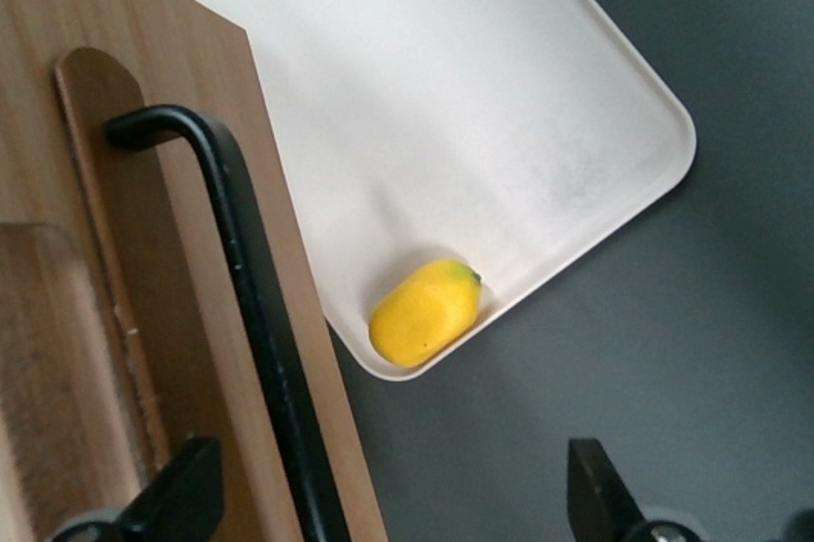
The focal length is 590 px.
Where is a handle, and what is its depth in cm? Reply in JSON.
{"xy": [147, 127], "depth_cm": 15.5}
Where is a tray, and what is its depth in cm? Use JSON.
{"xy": [464, 109], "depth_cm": 39.0}
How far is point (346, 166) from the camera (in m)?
0.413
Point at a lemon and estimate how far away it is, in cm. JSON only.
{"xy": [433, 306], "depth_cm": 36.0}
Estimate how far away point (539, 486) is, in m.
0.399
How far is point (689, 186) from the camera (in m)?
0.359
